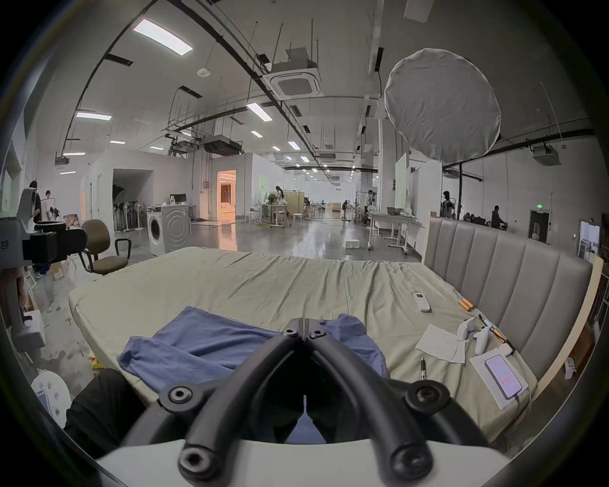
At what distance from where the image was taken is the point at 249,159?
6.949 meters

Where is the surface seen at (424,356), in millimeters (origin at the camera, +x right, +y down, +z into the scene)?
(334, 315, 362)

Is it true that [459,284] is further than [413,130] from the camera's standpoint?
No

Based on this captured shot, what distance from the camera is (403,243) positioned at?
3893mm

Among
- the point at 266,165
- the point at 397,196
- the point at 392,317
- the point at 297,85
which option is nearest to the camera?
the point at 392,317

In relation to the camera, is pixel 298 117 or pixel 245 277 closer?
pixel 245 277

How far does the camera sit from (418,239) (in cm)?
307.5

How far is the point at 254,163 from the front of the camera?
7.058 metres

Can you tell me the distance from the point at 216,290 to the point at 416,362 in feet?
2.561

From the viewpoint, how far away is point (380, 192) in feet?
18.089

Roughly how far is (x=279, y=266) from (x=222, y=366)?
74.8cm

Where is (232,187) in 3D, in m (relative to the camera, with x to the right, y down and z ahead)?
(-3.237, -2.547, 7.467)

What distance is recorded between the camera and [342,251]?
3.337 metres

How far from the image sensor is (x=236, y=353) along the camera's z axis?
0.396 metres

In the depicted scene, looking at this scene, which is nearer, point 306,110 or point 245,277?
point 245,277

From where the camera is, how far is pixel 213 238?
4.120m

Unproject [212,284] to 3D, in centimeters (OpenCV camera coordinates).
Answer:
(-43.2, 19.4, 76.2)

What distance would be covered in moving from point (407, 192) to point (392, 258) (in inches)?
68.43

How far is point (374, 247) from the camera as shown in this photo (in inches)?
143.25

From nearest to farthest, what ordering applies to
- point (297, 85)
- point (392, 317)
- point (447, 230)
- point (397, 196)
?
1. point (392, 317)
2. point (447, 230)
3. point (297, 85)
4. point (397, 196)

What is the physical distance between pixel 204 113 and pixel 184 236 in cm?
673.8

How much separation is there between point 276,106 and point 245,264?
486.7 cm

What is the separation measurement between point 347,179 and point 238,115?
571.2cm
